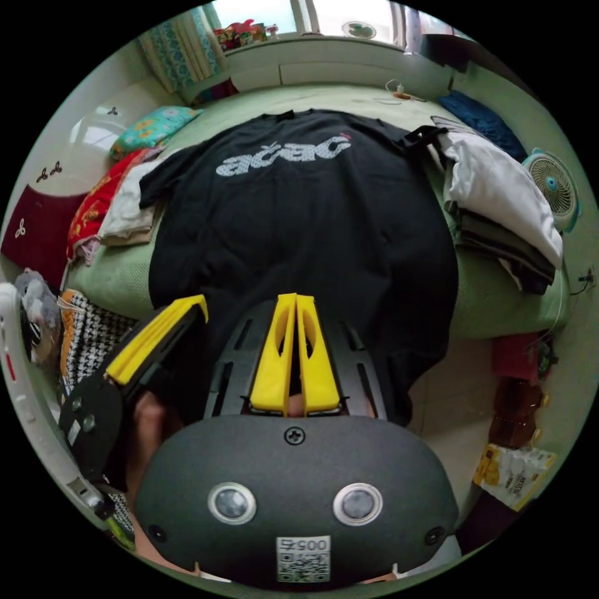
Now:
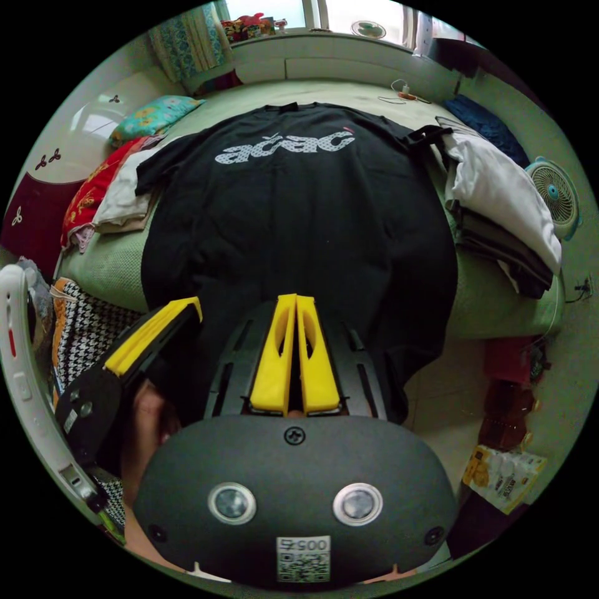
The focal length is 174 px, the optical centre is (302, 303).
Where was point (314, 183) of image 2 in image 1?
[313, 192]
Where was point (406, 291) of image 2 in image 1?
[407, 294]
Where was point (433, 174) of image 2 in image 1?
[431, 175]
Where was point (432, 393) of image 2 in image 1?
[440, 394]
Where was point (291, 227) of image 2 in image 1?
[292, 237]
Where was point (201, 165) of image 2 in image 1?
[203, 177]
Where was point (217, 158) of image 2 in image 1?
[218, 170]
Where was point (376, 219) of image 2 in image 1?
[374, 226]
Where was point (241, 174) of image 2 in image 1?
[242, 185]
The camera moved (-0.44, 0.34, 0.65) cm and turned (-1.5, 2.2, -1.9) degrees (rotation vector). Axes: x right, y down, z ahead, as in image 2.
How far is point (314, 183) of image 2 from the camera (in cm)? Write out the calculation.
Same point in image 1: (313, 192)
Lens distortion: too large to triangulate
Depth ~ 22.7 cm
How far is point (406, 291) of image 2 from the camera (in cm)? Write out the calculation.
Same point in image 1: (407, 294)
Lens distortion: too large to triangulate
Depth ~ 18.5 cm
